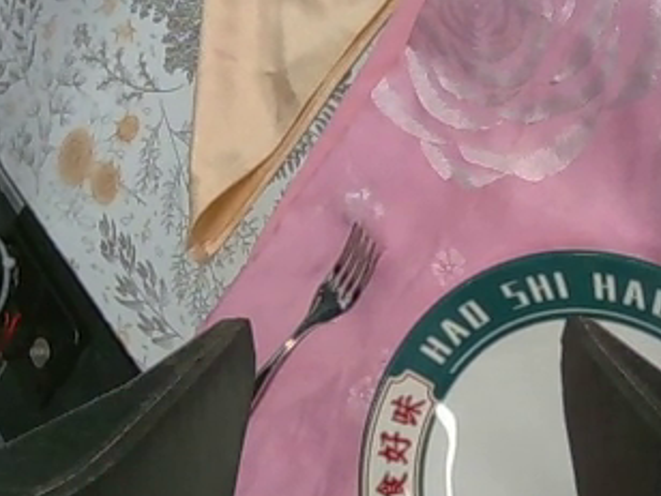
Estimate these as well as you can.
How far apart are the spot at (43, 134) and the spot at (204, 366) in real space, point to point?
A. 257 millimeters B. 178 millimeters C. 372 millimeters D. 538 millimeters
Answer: D
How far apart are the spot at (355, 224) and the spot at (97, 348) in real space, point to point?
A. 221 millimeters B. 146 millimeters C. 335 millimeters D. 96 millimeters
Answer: A
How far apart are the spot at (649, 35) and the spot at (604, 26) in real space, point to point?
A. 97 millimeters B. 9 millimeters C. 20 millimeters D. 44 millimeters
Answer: C
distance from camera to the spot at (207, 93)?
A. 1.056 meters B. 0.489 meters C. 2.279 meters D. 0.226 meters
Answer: B
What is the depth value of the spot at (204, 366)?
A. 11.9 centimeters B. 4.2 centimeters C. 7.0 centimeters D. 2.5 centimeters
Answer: A
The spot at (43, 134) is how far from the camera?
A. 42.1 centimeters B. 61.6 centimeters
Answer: B
